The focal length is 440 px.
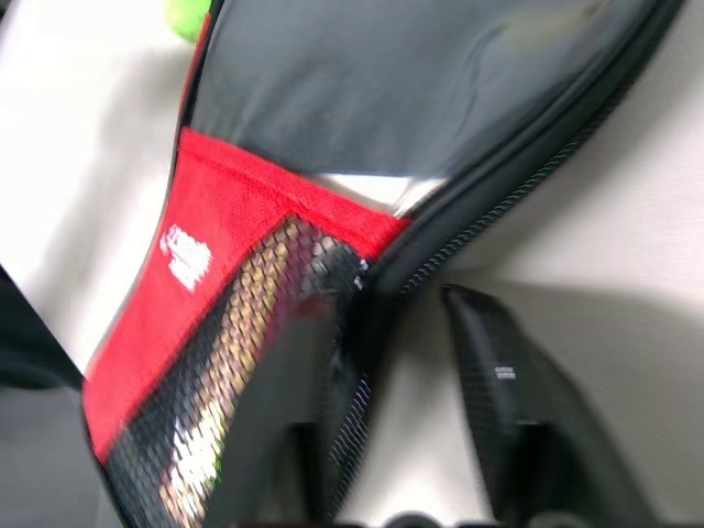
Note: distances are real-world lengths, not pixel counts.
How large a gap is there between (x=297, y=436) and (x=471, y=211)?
2.33 inches

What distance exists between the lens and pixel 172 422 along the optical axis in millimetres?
133

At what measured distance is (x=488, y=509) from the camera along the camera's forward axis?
72 millimetres

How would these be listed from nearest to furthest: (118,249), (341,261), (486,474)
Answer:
(486,474) < (341,261) < (118,249)

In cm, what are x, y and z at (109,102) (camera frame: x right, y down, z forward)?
(-15.2, -10.4, 27.5)

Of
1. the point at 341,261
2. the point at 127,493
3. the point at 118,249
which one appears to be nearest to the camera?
the point at 341,261

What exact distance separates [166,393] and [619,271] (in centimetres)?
13.1

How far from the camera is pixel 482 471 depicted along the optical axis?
74mm

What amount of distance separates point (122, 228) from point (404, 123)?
0.18 metres

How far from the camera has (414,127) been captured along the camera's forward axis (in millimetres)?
105

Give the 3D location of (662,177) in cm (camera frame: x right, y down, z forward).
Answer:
(6.6, -1.8, 9.0)

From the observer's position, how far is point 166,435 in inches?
5.23

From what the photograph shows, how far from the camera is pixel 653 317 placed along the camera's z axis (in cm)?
8.6

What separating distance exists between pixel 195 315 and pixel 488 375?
0.322 feet

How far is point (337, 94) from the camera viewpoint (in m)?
0.12

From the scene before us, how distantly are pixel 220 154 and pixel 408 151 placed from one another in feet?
0.23

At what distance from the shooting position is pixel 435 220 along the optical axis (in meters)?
0.09

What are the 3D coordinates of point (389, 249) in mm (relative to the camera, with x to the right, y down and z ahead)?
(9, -3, 93)

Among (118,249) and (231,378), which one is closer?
(231,378)

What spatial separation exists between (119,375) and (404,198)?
128mm

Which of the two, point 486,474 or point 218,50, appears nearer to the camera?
point 486,474

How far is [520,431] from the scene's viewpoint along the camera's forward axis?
2.44 inches

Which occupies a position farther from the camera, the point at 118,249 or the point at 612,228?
the point at 118,249
